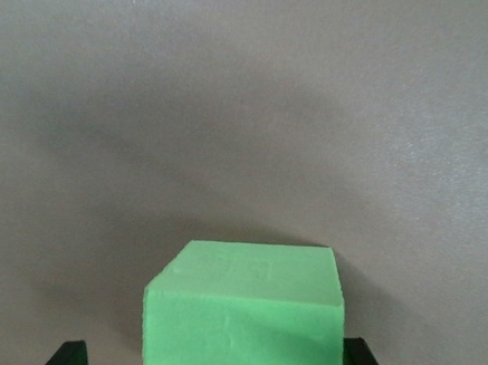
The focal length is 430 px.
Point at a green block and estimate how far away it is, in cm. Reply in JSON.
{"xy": [244, 319], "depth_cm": 11.9}
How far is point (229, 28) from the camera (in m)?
0.17
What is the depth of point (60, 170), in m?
0.19
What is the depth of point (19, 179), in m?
0.19
